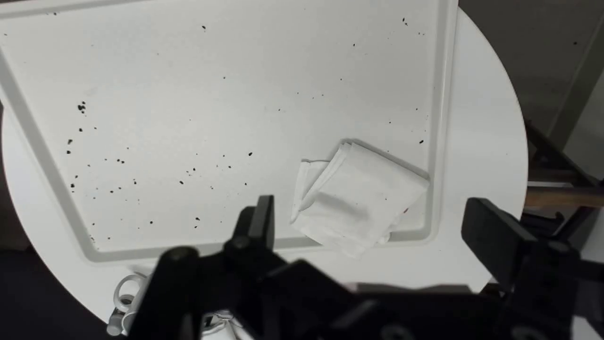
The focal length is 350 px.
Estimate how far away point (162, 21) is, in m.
0.466
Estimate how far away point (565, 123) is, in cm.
136.0
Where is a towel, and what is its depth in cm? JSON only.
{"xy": [363, 184], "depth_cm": 56.5}
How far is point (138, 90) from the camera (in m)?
0.510
